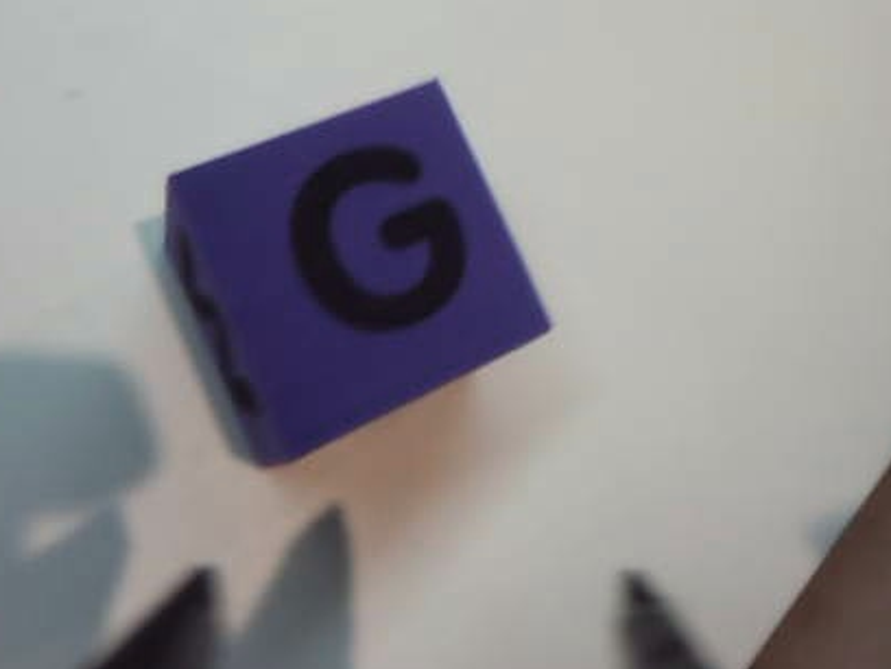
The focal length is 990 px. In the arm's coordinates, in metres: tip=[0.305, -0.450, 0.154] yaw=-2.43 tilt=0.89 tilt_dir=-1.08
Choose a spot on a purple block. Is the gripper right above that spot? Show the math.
Purple block: at (346, 256)
Spot straight below the gripper: (306, 589)
Gap right in the image ≈ -0.005 m (measured in the arm's xy plane; from this camera angle, the point appears right of the landing spot)
Gap up in the image ≈ 0.053 m
Image right, in the arm's axes = (cos(yaw), sin(yaw)) = (cos(-2.43), sin(-2.43)) = (-0.757, -0.653)
Image up, in the arm's axes = (-sin(yaw), cos(yaw)) = (0.653, -0.757)
Move = gap right × image right + gap up × image up = -0.005 × (-0.757, -0.653) + 0.053 × (0.653, -0.757) = (0.038, -0.037) m
Goal = tip + move = (0.305, -0.450) + (0.038, -0.037) = (0.343, -0.487) m
Distance to move = √(0.038² + (-0.037)²) = 0.053 m
Lined up (within 0.02 m)? 0.053 ≥ 0.02, so no
